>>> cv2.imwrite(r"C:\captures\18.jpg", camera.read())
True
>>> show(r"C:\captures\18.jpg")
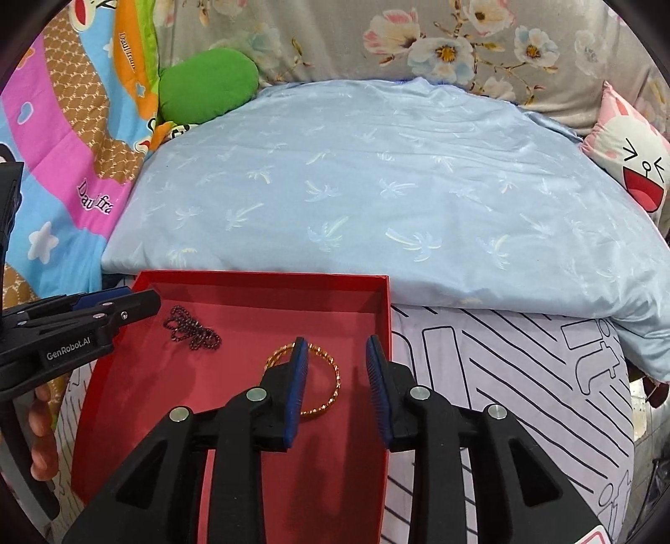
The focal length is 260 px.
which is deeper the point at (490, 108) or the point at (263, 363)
That's the point at (490, 108).
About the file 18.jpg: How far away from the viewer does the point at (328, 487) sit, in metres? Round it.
Its depth is about 0.13m.
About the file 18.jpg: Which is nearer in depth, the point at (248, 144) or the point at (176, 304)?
The point at (176, 304) is nearer the lens.
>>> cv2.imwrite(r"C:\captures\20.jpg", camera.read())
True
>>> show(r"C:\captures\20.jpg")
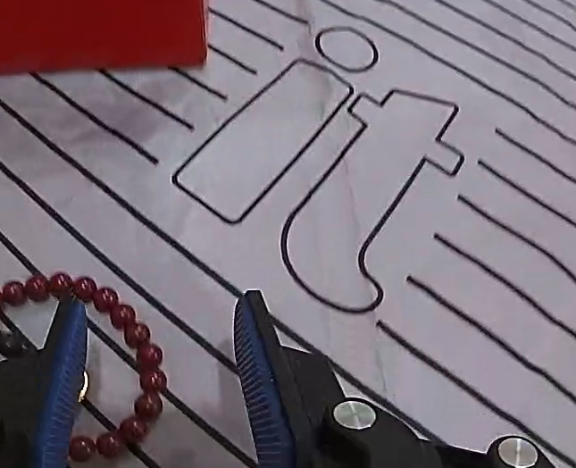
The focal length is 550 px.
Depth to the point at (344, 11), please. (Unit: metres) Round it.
Depth: 0.23m.
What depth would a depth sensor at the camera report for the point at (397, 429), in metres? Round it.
The point at (397, 429) sits about 0.08m away.
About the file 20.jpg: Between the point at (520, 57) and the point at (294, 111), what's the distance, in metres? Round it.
About 0.11m, straight-line.
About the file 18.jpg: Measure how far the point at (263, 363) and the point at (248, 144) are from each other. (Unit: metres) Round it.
My estimate is 0.38m.
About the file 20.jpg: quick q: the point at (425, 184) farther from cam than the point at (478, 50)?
no
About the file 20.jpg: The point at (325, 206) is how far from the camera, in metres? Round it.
The camera is 0.18m from the point at (325, 206).
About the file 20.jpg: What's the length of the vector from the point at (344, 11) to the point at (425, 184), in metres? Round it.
I'd say 0.09m.
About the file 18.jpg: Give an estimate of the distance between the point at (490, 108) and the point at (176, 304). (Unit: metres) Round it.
roughly 0.86m
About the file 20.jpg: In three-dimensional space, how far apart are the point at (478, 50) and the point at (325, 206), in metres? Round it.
They're about 0.11m apart.
